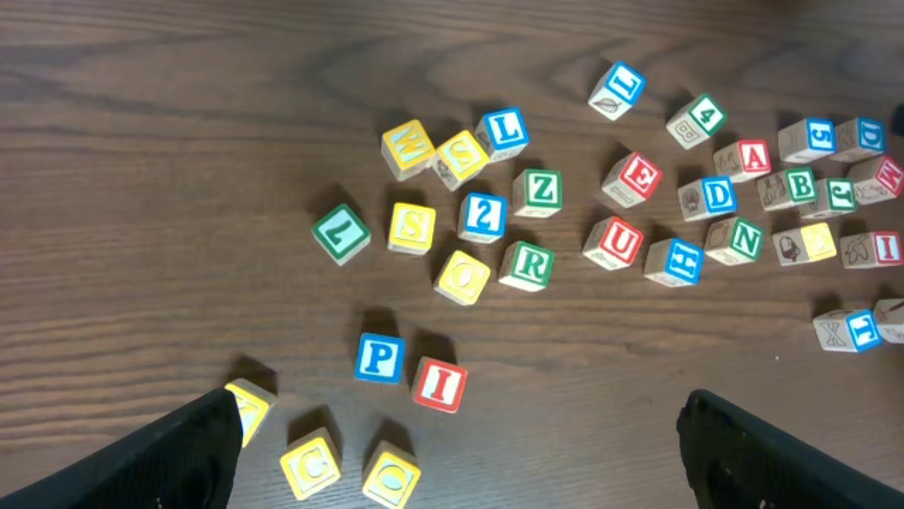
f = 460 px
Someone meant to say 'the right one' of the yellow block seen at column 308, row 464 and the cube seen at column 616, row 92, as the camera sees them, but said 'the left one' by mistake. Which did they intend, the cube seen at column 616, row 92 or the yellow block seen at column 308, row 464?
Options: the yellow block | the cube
the cube
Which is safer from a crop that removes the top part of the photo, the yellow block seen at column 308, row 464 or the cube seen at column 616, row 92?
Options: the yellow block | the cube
the yellow block
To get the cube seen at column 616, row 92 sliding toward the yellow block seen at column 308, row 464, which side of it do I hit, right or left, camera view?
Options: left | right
right
